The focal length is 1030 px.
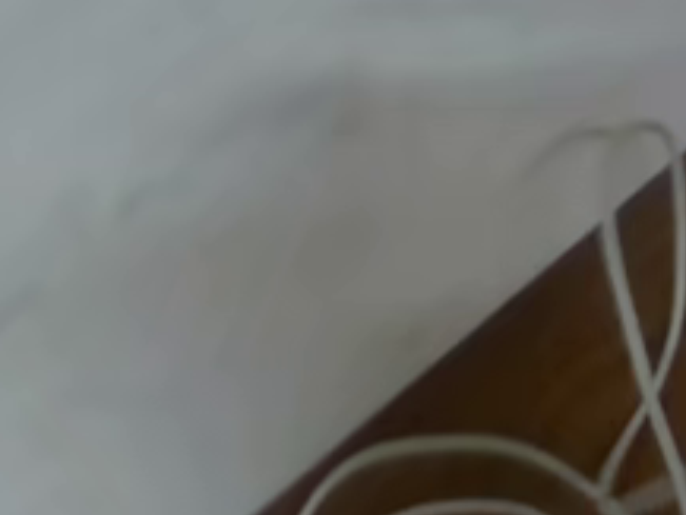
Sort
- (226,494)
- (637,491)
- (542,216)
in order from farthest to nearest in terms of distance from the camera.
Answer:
(542,216)
(226,494)
(637,491)

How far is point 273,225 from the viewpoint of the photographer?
0.938 feet

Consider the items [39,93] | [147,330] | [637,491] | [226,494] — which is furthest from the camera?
[226,494]

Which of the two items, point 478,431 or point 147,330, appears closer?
point 147,330

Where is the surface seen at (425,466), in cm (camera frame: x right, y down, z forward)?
(2.7, 6.9, 33.5)

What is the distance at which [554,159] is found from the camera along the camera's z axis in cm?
34.5

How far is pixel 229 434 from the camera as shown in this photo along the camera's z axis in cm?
31.6

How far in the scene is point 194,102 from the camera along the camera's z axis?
0.25m

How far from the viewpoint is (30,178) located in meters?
0.23

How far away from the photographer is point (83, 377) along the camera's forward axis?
27.2 cm

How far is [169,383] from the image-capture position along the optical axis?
0.955 ft

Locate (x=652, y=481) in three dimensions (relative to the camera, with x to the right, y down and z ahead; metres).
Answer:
(0.093, 0.068, 0.306)

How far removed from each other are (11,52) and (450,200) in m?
0.15

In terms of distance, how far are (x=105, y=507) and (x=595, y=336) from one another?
169mm

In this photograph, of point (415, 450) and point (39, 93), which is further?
point (415, 450)

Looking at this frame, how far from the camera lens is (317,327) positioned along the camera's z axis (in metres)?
0.32

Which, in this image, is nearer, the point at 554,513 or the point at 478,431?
the point at 554,513

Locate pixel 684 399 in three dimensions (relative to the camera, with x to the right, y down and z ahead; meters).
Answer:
(0.106, 0.045, 0.320)

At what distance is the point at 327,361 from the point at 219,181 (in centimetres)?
8.4

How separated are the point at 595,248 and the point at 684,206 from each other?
34 millimetres

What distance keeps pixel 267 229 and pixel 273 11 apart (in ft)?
0.20

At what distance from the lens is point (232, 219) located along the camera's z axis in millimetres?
276
